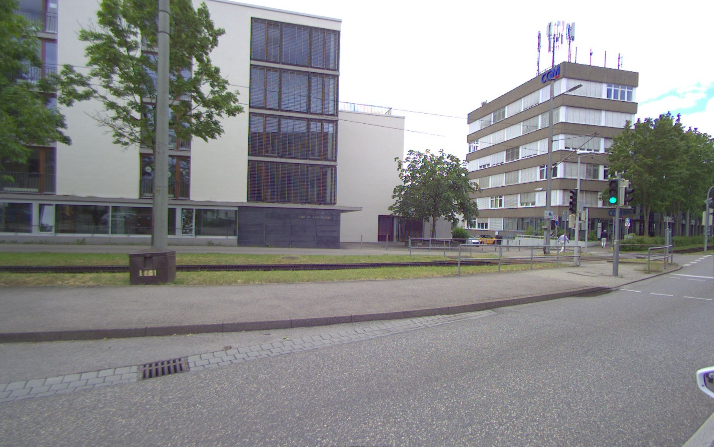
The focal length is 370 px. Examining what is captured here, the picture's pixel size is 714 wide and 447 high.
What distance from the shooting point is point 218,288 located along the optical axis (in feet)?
24.5

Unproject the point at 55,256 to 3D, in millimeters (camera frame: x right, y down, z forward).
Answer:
(-10307, 1002, 12418)

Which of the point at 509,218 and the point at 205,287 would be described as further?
the point at 509,218

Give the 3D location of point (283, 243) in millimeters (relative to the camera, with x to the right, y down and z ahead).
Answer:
(-4341, 915, 20956)

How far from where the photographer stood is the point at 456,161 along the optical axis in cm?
2719

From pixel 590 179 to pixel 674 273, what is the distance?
38248 millimetres

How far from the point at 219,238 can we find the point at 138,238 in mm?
4009

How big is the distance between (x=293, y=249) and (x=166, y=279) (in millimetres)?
9917

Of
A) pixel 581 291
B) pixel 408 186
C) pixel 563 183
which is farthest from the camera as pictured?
pixel 563 183

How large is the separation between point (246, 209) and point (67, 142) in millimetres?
9799

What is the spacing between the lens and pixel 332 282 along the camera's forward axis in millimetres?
8586

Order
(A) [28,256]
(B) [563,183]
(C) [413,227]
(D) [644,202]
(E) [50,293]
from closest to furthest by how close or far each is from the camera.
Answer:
(E) [50,293] < (A) [28,256] < (C) [413,227] < (D) [644,202] < (B) [563,183]

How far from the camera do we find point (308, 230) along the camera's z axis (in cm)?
2134

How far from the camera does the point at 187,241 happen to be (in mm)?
19420

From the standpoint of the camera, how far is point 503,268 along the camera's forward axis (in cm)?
1295

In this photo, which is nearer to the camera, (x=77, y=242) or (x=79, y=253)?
(x=79, y=253)

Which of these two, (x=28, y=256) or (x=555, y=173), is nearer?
(x=28, y=256)

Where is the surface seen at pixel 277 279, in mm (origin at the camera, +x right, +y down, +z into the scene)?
(-1919, 1200, 8518)

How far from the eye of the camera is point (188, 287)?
737 cm

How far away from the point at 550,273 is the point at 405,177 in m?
17.4

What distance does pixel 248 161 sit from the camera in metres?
21.8

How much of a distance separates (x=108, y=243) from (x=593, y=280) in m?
19.7

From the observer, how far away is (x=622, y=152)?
115 ft
